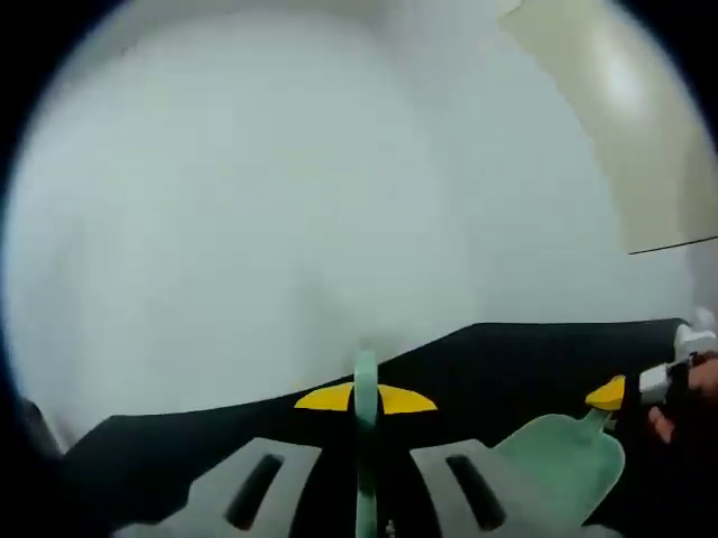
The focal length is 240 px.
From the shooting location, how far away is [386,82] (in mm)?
699

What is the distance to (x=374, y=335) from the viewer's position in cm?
59.7

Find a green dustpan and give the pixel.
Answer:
(561, 461)

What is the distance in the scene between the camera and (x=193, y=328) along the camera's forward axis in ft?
1.374

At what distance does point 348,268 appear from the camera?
58.4cm

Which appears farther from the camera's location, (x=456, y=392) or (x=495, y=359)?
(x=495, y=359)

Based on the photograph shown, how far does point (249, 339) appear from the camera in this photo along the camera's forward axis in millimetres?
472

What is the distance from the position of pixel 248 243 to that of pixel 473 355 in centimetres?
56.1

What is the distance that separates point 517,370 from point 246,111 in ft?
2.923

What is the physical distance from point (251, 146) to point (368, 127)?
362mm

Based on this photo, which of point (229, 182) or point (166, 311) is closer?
point (166, 311)

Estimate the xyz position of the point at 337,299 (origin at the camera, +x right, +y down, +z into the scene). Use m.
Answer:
(-0.071, 0.058, 0.566)

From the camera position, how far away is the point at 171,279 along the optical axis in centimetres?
40.4

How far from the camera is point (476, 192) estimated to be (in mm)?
655

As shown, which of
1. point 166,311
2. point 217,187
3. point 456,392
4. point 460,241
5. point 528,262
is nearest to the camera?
point 456,392

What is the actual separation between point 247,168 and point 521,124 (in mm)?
724

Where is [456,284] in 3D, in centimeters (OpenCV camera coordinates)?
(28.4, 2.8, 72.2)

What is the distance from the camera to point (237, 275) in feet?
1.554
